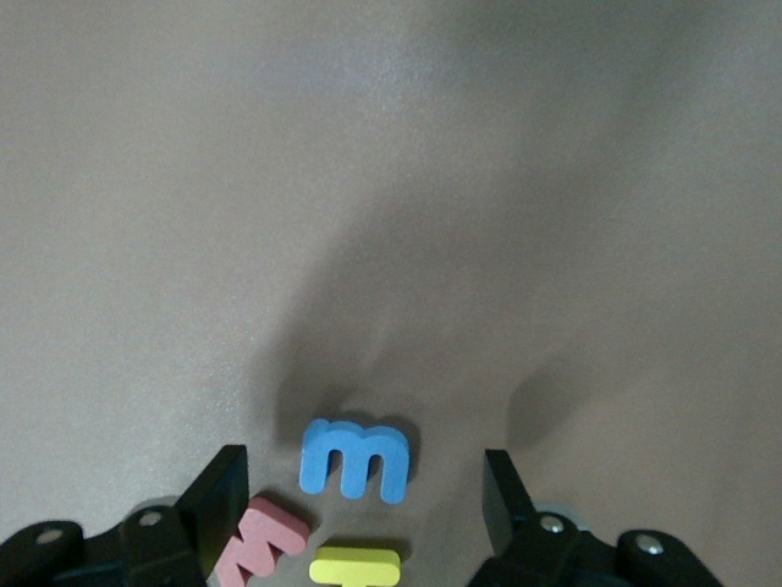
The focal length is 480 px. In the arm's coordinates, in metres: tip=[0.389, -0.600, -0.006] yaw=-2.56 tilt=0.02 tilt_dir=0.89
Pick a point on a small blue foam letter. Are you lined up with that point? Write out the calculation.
Small blue foam letter: pixel (354, 457)
Going straight down, the gripper lands at: (364, 477)
Gap right in the picture ≈ -0.002 m
Gap up in the picture ≈ 0.010 m
Picture right, in the arm's axes = (cos(yaw), sin(yaw)) = (cos(-2.56), sin(-2.56)) = (-0.836, -0.549)
Picture up, in the arm's axes = (-sin(yaw), cos(yaw)) = (0.549, -0.836)
Move = gap right · picture right + gap up · picture up = -0.002 · (-0.836, -0.549) + 0.010 · (0.549, -0.836) = (0.007, -0.007) m
Goal = tip + move = (0.389, -0.600) + (0.007, -0.007) = (0.396, -0.607) m
Length of the move = √(0.007² + (-0.007)²) = 0.010 m
Lined up (within 0.02 m)? 0.010 < 0.02, so yes
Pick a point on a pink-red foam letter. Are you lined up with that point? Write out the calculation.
Pink-red foam letter: pixel (263, 542)
Going straight down, the gripper lands at: (364, 477)
Gap right in the picture ≈ -0.035 m
Gap up in the picture ≈ -0.020 m
Picture right, in the arm's axes = (cos(yaw), sin(yaw)) = (cos(-2.56), sin(-2.56)) = (-0.836, -0.549)
Picture up, in the arm's axes = (-sin(yaw), cos(yaw)) = (0.549, -0.836)
Move = gap right · picture right + gap up · picture up = -0.035 · (-0.836, -0.549) + (-0.020) · (0.549, -0.836) = (0.018, 0.036) m
Goal = tip + move = (0.389, -0.600) + (0.018, 0.036) = (0.407, -0.564) m
Length of the move = √(0.018² + 0.036²) = 0.040 m
Lined up (within 0.02 m)? 0.040 ≥ 0.02, so no
